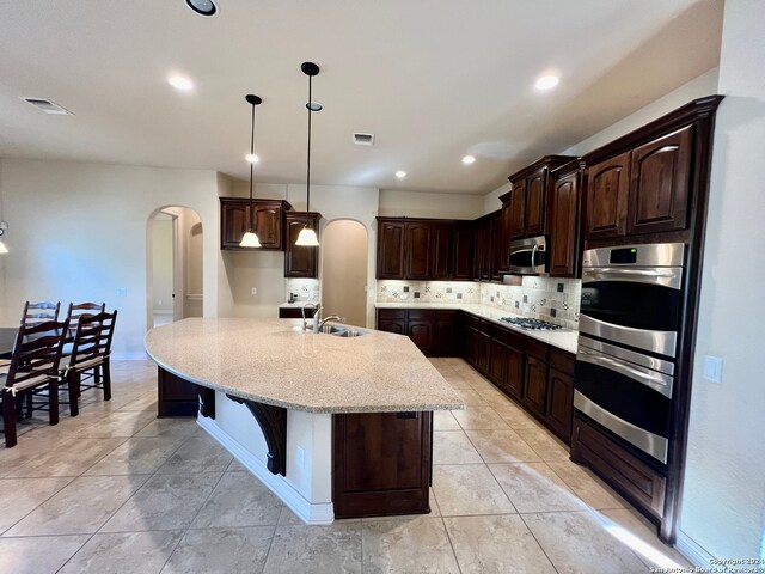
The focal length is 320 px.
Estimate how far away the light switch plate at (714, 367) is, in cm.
157.8
